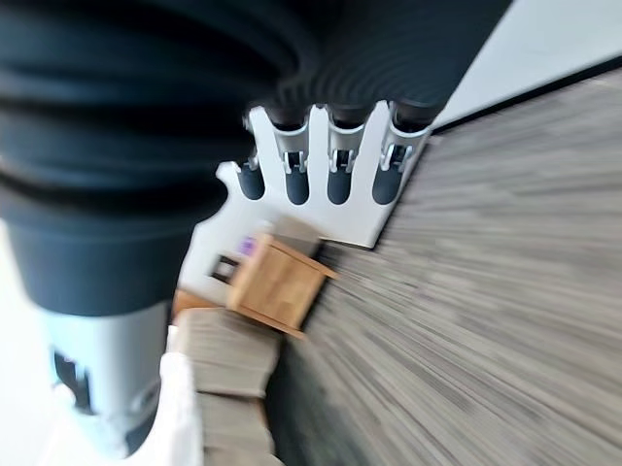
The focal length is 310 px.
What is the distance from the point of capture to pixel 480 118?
1069 millimetres

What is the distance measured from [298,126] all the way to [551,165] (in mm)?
914

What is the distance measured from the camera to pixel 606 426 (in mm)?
483

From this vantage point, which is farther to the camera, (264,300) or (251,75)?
(264,300)

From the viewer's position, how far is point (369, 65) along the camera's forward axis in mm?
68

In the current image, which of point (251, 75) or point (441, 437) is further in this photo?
point (441, 437)

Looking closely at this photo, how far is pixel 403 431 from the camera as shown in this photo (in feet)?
2.625

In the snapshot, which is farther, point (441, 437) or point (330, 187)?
point (441, 437)

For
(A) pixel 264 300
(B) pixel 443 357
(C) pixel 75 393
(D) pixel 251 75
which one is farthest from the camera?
(A) pixel 264 300

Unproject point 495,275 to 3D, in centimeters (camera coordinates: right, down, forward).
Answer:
(49.9, 6.9, 77.3)

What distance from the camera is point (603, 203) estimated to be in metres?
0.631

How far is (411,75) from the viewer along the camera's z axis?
0.073 meters

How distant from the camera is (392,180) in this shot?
5.82 inches

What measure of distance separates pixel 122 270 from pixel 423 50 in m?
0.080

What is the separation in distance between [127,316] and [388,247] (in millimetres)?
1197

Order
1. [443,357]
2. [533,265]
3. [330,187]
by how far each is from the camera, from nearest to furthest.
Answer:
[330,187] → [533,265] → [443,357]

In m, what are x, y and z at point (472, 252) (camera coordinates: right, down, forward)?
(0.492, 0.014, 0.859)

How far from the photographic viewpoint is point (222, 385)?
0.957 metres

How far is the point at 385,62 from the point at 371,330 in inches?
42.79

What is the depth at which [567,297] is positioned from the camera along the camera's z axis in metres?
0.617

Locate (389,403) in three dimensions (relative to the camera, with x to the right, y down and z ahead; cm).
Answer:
(26.5, 44.5, 87.9)

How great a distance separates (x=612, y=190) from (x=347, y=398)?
2.903ft

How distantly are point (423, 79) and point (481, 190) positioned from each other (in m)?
1.014
